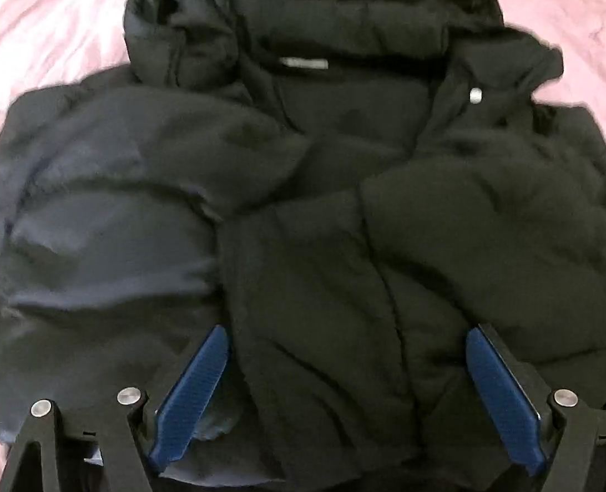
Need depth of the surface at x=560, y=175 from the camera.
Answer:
4.6 in
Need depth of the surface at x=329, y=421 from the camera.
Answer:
3.9 in
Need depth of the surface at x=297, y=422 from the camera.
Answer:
4.0 in
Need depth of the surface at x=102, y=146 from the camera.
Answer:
5.3 in
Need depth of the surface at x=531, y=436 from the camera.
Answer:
2.1 in
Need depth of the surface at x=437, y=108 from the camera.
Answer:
9.0 in
